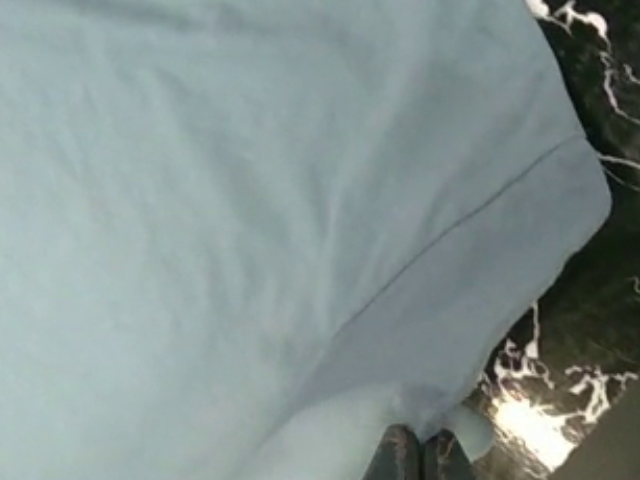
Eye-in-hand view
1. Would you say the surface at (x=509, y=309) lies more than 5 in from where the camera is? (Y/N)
Y
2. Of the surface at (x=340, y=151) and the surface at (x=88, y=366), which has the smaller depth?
The surface at (x=340, y=151)
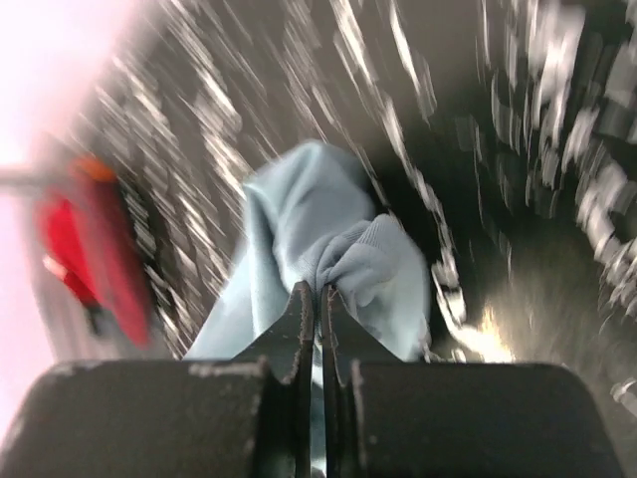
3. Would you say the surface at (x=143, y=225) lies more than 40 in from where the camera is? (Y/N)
N
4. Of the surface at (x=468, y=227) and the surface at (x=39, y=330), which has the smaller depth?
The surface at (x=468, y=227)
